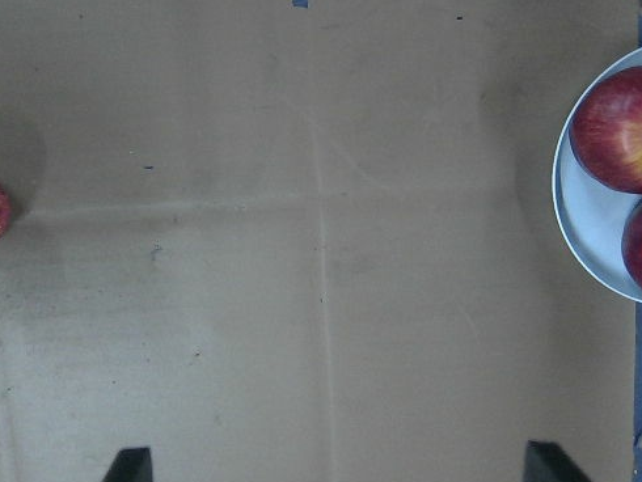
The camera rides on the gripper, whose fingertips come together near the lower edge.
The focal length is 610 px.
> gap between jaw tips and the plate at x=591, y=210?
~34.1 cm.
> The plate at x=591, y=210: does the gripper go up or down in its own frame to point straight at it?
Up.
